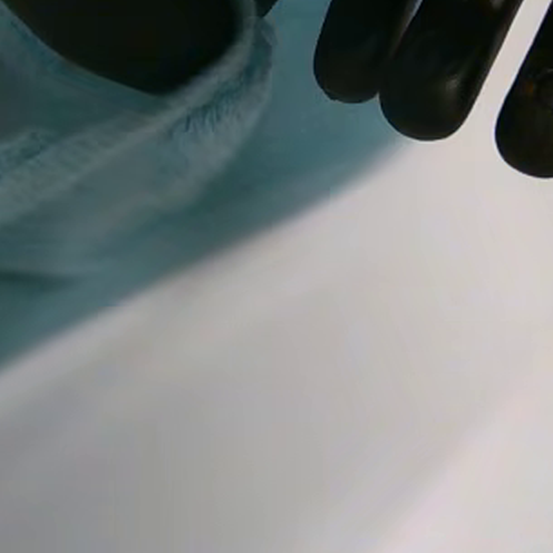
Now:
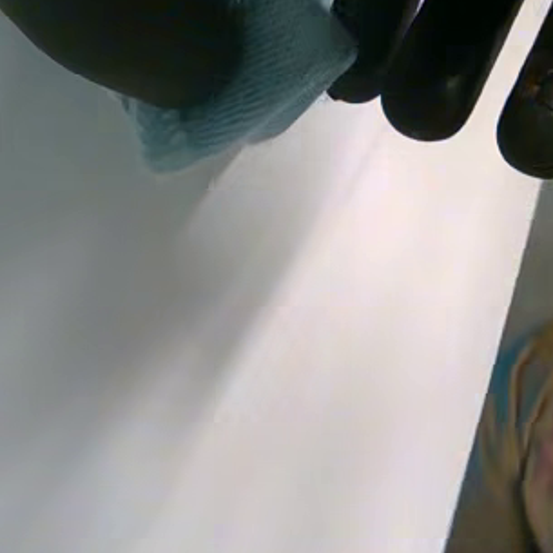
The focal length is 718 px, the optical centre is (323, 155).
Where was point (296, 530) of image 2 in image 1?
out of view
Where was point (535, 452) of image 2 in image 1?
out of view
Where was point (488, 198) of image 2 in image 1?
out of view
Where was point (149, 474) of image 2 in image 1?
out of view
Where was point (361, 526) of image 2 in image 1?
out of view
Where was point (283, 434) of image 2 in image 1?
out of view
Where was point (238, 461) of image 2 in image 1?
out of view
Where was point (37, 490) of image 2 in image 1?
out of view
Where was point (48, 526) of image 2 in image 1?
out of view
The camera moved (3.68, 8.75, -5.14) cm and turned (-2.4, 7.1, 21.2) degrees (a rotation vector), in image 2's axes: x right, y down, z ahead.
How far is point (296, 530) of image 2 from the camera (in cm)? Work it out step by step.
In image 1: out of view, so can't triangulate
Estimated depth ≈ 29.0 cm
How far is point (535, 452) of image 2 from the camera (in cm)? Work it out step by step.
In image 1: out of view, so can't triangulate
Estimated depth ≈ 53.8 cm
